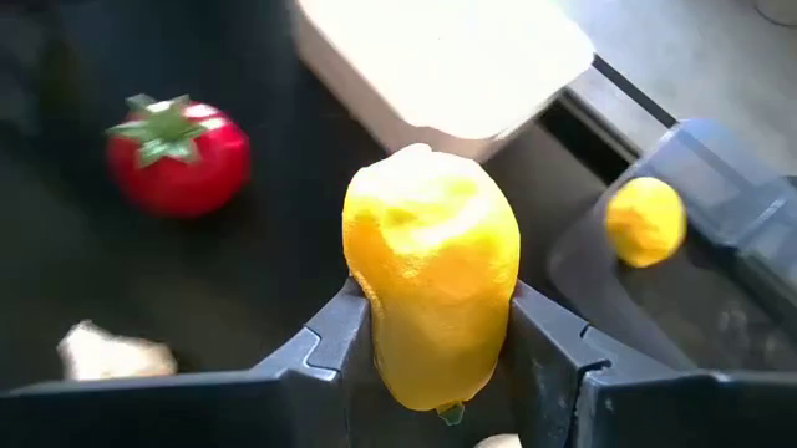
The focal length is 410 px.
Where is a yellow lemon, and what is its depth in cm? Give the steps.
Pixel: (430, 224)
Endpoints: (369, 302), (518, 259)
Size in the image = sqrt((518 - 369)^2 + (302 - 259)^2) = 155 px
Actual size: about 3.5 cm
Distance from the camera = focal length * actual size / size in the image = 410 * 3.5 / 155 = 9.3 cm
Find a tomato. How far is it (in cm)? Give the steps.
Pixel: (178, 147)
Endpoints: (175, 217), (181, 97)
Size in the image = sqrt((181 - 175)^2 + (217 - 97)^2) = 120 px
Actual size: about 6.7 cm
Distance from the camera = focal length * actual size / size in the image = 410 * 6.7 / 120 = 22.9 cm
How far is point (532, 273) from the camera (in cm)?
29.9
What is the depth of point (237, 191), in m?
0.277
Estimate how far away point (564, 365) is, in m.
0.066
